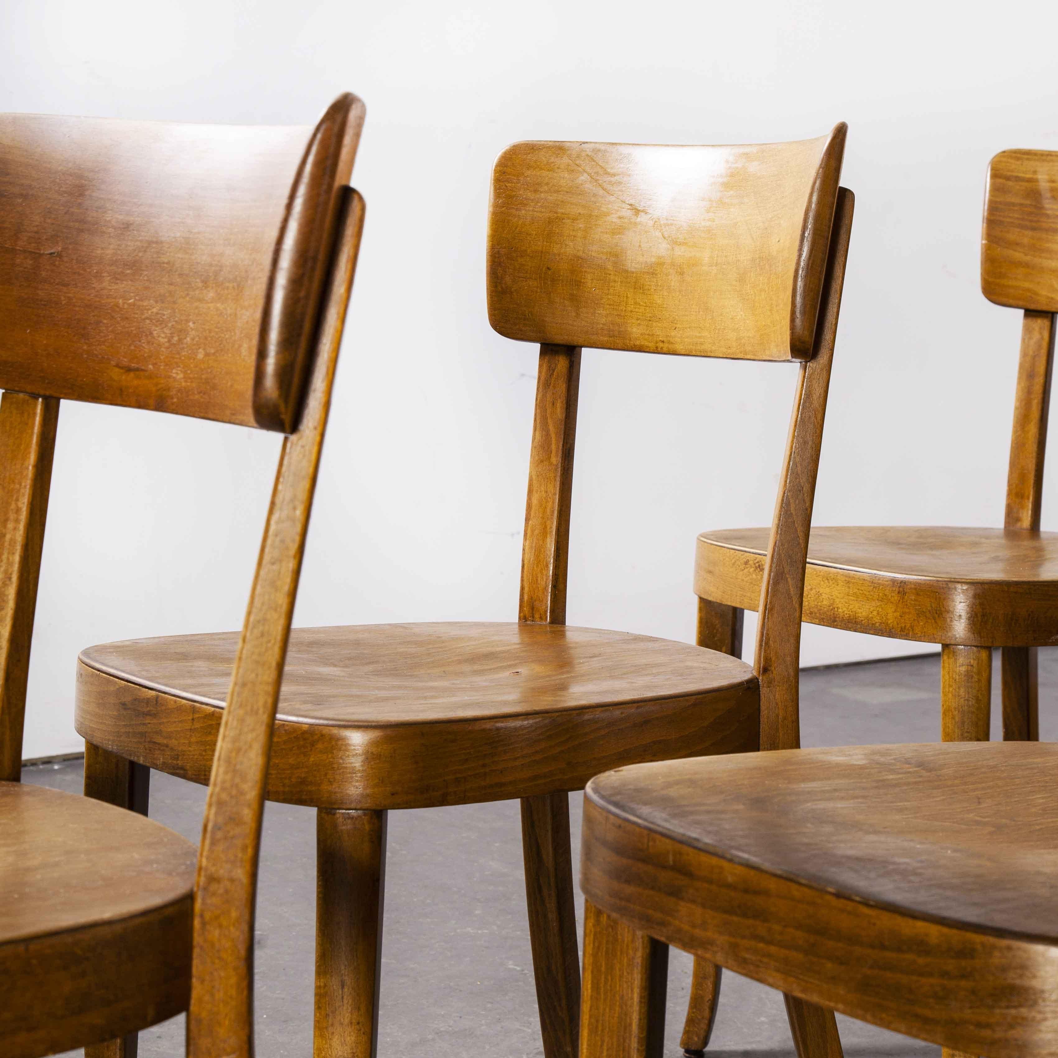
**Which is at less depth: the chair back post at pixel (x=796, y=509) or the chair leg at pixel (x=708, y=973)?**
The chair back post.

**Please tell me the depth of point (x=397, y=879) as seen from the camera. In m, please.**
2.36 meters.

**How far back is point (x=9, y=264) relative to point (x=82, y=903), as seen by the camera, in m?**
0.19 meters.

**What depth does the camera see point (x=168, y=896) at, in m?**
1.16 meters.

